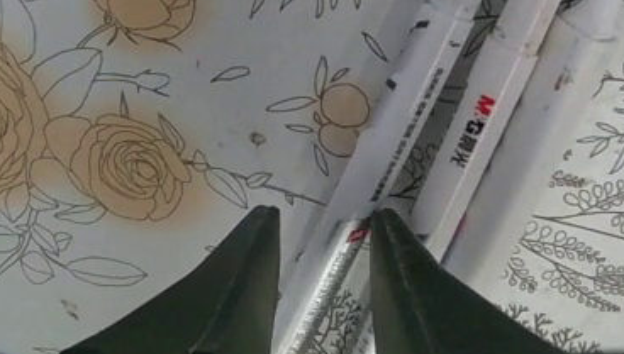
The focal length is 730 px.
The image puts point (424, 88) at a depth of 14.0 centimeters.
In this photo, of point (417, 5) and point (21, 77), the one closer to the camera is point (417, 5).
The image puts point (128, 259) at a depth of 17.8 centimeters.
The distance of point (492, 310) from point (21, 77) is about 11.7 centimeters.
